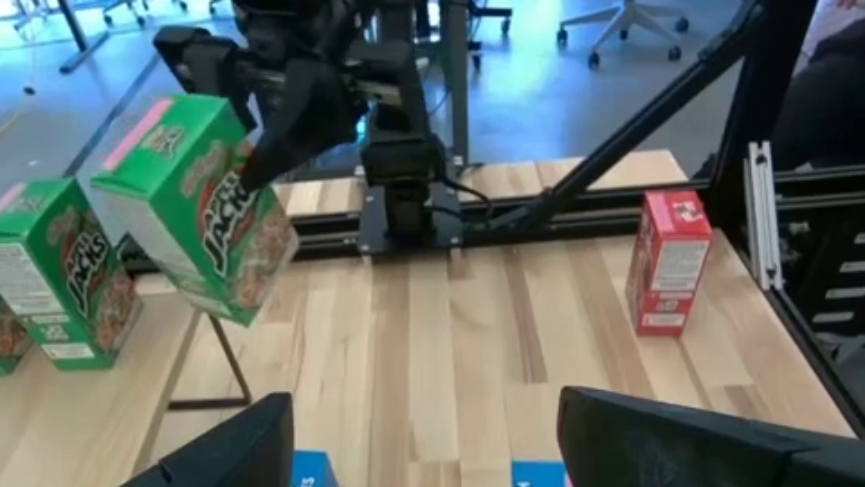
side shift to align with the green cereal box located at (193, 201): Left: 10.0 cm.
